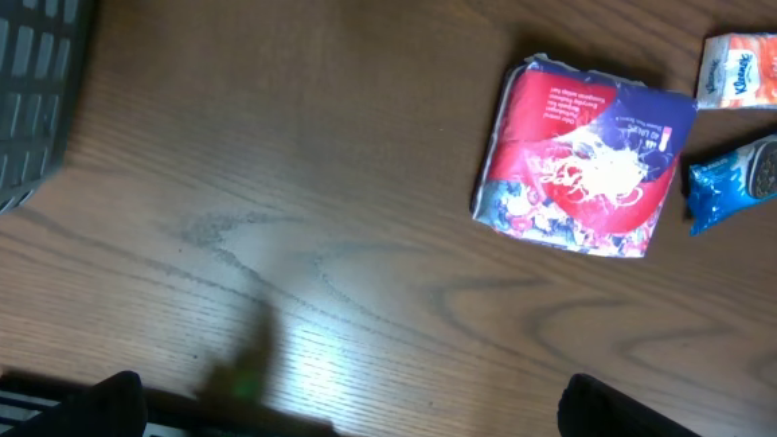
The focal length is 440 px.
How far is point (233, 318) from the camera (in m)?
0.377
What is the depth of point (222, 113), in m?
0.336
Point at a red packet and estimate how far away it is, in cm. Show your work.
Position in the image: (585, 160)
Edges: (490, 134), (670, 186)
Apparent span = sqrt((670 - 490)^2 + (186 - 134)^2) = 187 px
Real span ≈ 13.6 cm
Distance = focal length * real span / apparent span = 440 * 13.6 / 187 = 32.0 cm
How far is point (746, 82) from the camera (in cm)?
33.1
